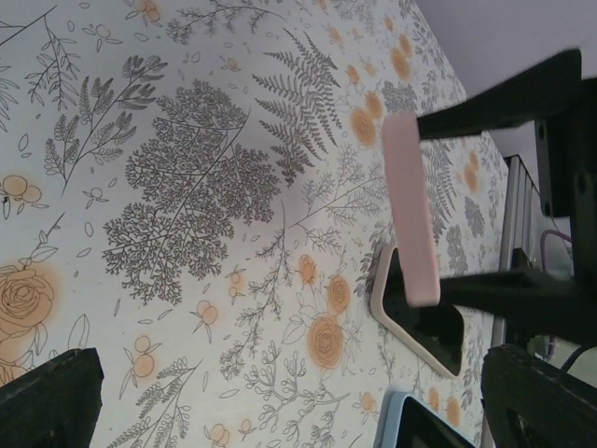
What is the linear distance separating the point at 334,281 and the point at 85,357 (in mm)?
251

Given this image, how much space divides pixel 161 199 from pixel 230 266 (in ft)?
0.199

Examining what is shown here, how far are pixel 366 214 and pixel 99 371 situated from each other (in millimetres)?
308

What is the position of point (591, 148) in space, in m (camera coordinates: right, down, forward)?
(0.121, -0.031, 0.170)

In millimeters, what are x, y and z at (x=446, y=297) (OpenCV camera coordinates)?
(71, 35, 197)

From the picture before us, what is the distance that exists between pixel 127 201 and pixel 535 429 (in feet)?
0.669

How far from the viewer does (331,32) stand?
402 mm

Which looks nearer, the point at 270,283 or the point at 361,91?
the point at 270,283

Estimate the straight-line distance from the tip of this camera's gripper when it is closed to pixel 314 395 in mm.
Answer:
210

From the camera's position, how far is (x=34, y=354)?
0.173m

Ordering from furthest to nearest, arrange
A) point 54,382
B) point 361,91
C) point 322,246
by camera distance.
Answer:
point 361,91 > point 322,246 > point 54,382

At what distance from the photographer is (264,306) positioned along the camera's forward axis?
0.271 metres

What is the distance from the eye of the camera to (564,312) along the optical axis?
0.172 m

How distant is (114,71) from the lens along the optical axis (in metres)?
0.228

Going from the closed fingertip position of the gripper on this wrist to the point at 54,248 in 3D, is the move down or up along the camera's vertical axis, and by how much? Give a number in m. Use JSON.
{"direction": "up", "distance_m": 0.022}

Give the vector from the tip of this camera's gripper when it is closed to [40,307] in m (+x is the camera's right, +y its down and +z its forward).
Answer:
(-0.115, 0.004, 0.083)

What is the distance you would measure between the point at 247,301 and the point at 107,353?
0.092 m

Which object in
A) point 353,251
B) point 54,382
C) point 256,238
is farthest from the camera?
point 353,251

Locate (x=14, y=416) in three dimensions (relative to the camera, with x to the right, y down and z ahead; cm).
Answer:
(-4.7, 3.2, 6.5)

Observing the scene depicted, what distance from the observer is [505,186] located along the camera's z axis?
2.241 feet

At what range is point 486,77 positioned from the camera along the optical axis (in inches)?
26.23

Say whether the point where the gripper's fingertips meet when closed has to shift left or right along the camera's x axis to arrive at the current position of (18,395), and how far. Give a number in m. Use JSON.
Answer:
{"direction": "left", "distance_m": 0.046}

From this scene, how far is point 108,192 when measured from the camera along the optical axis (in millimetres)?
211

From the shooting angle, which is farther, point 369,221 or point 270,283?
point 369,221

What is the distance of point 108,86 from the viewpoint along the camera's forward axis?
223mm

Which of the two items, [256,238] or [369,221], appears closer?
[256,238]

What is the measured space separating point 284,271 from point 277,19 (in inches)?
8.54
